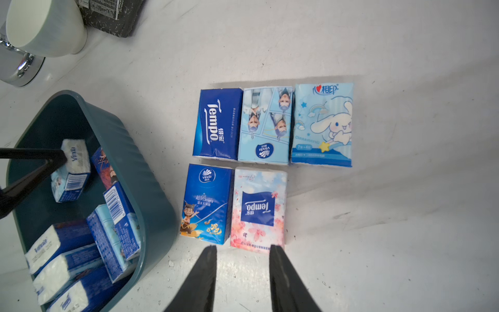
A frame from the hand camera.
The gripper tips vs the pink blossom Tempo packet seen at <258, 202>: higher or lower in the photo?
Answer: lower
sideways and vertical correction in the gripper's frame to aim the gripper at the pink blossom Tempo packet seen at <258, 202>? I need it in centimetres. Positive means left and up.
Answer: -1.5, -2.6
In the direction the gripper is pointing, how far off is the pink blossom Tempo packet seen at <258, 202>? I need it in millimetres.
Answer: 71
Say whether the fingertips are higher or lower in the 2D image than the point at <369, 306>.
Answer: higher
